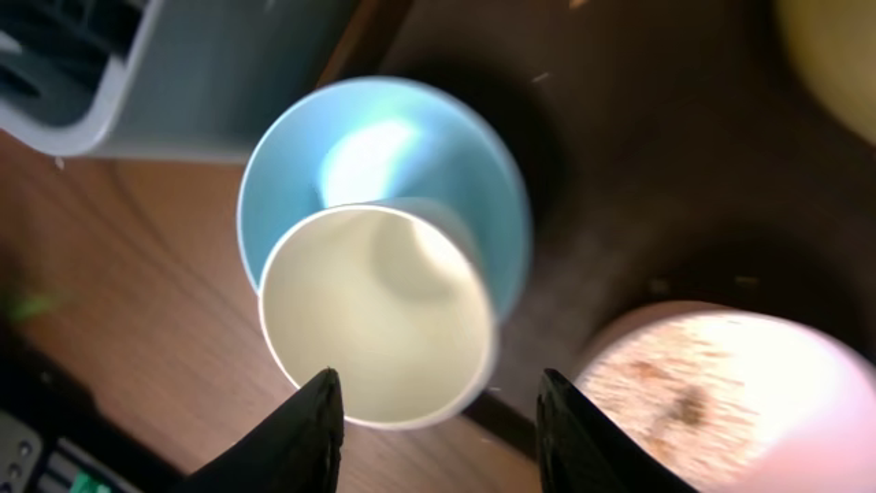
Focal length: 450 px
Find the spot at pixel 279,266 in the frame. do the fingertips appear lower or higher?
The fingertips are lower in the frame.
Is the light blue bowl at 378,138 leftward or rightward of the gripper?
Left, judging by the image.
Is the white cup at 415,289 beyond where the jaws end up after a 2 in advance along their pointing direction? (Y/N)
Y.
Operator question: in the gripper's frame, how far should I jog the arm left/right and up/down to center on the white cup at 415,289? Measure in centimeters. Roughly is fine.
Move 1 cm left and 4 cm down.
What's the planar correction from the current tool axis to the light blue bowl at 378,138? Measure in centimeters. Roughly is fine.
You'd move 3 cm left and 3 cm up.
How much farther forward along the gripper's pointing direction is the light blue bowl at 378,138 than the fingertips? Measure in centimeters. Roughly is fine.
Close to 14 cm.
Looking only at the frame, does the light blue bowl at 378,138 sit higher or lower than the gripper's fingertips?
The light blue bowl at 378,138 is higher in the frame.
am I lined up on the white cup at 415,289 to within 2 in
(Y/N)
Y.
